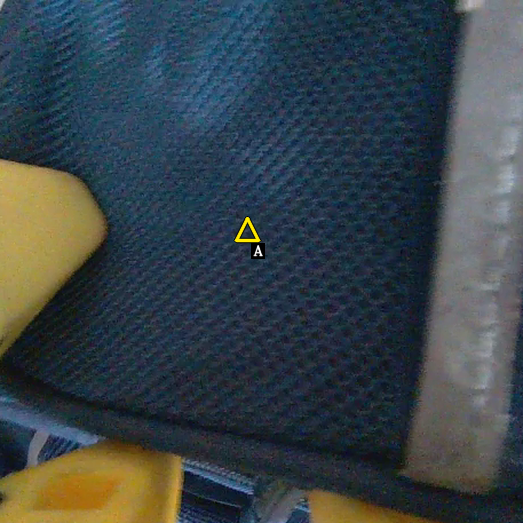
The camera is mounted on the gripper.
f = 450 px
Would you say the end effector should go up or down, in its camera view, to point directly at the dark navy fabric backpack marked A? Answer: Up.
